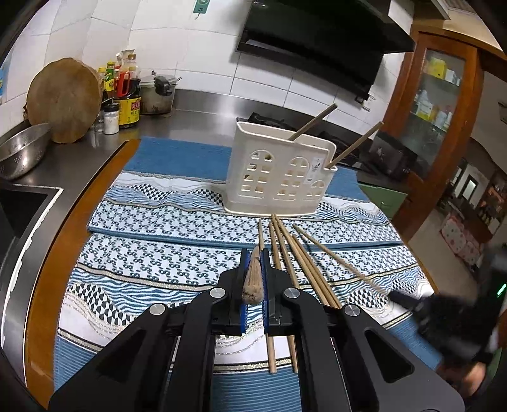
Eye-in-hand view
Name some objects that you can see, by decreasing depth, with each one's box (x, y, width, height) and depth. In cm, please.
1. black gas stove: [237, 112, 140, 62], 100.3 cm
2. metal pot: [140, 72, 37, 42], 66.3 cm
3. white seasoning jar: [103, 102, 16, 33], 47.1 cm
4. white plastic utensil holder: [224, 122, 113, 94], 29.9 cm
5. blue patterned tablecloth: [54, 138, 385, 274], 25.6 cm

